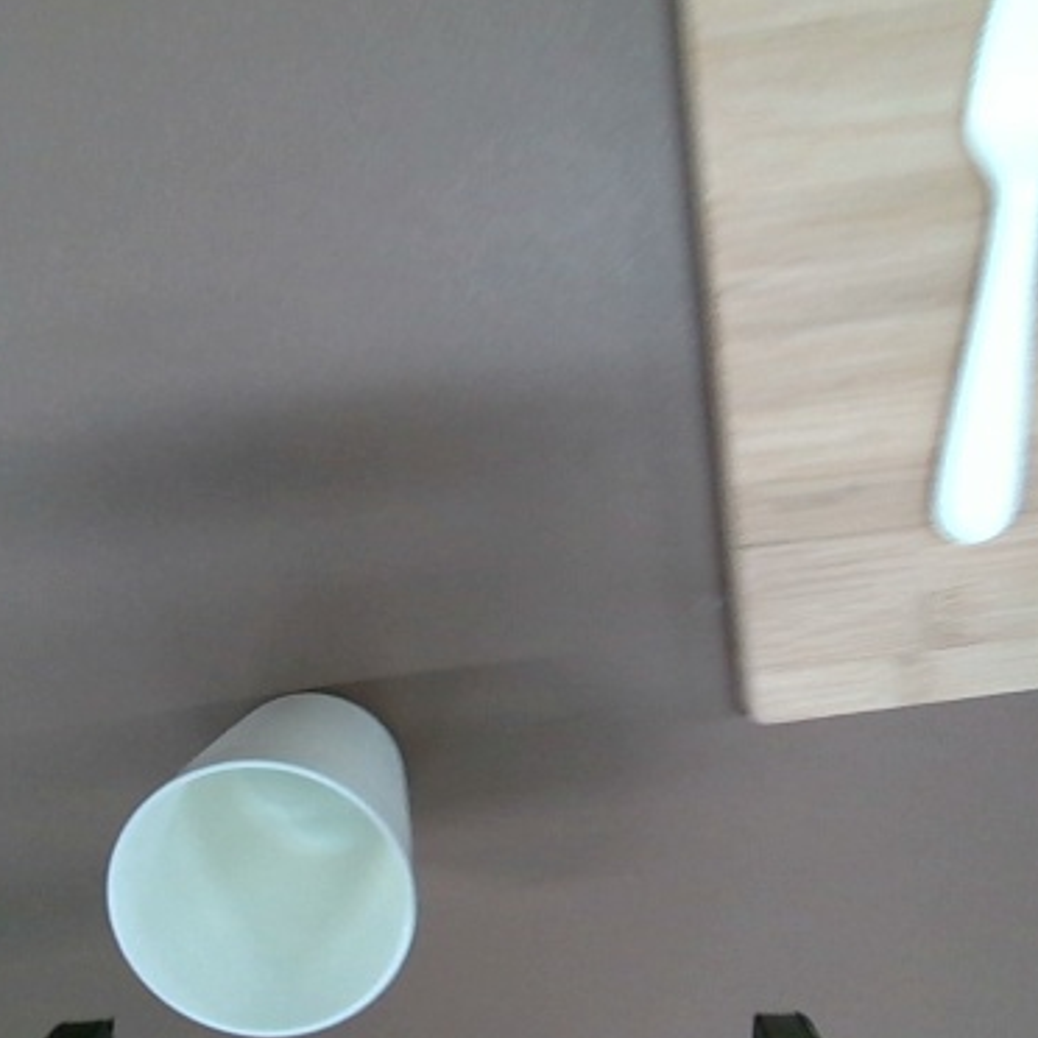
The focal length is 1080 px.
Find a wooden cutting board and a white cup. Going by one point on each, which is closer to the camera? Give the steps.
Wooden cutting board: pixel (824, 71), depth ≈ 27.8 cm
White cup: pixel (260, 874), depth ≈ 31.9 cm
Depths: 27.8 < 31.9
Closer to the camera: wooden cutting board
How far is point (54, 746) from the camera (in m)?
0.339
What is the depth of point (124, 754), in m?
0.340
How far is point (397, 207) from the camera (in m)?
0.296
